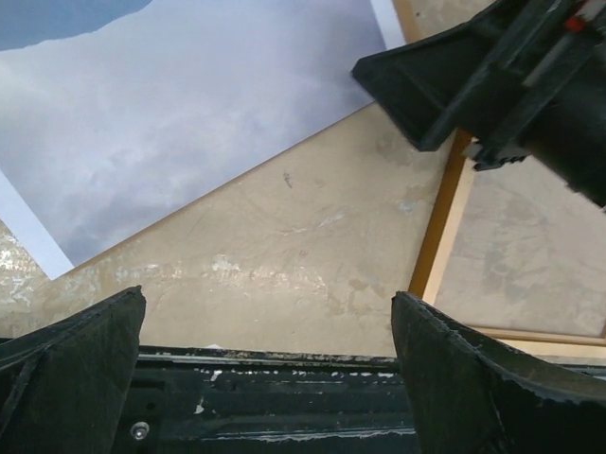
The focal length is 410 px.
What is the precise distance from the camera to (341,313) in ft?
1.15

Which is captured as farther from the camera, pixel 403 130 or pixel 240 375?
pixel 240 375

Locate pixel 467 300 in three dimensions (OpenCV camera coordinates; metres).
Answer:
(0.162, 0.073, 0.406)

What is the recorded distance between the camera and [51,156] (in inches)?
9.41

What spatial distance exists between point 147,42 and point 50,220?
0.12 metres

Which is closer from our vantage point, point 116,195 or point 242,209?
point 116,195

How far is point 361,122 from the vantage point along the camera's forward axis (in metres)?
0.31

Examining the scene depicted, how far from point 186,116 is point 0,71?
103 millimetres

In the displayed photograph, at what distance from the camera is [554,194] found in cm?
41.8

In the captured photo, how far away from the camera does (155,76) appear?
249 mm

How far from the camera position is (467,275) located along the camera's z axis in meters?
0.40

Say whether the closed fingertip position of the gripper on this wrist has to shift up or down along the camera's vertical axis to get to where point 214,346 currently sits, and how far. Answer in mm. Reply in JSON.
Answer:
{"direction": "down", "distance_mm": 68}

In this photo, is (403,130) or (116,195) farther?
(116,195)

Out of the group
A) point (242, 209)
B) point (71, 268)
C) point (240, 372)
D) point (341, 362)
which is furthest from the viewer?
point (341, 362)

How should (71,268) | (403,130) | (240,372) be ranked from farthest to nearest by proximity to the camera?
1. (240,372)
2. (71,268)
3. (403,130)

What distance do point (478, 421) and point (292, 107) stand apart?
243 mm

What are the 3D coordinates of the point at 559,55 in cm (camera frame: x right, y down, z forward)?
(12.1, -8.2, 19.6)

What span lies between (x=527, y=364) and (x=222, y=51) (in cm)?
24.7

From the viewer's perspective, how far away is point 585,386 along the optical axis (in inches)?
2.65

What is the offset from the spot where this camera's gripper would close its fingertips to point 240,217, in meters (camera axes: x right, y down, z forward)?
(-0.033, -0.033, 0.148)

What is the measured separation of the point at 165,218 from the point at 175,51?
10.8cm

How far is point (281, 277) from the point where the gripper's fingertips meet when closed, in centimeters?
17.4

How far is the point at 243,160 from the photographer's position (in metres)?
0.28

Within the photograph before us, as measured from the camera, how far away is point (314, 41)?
0.924 feet

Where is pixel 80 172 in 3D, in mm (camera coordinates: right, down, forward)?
(-138, -34, 247)

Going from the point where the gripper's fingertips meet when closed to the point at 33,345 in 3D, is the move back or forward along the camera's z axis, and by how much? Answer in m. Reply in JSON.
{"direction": "back", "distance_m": 0.061}

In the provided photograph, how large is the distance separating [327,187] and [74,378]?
0.800 feet
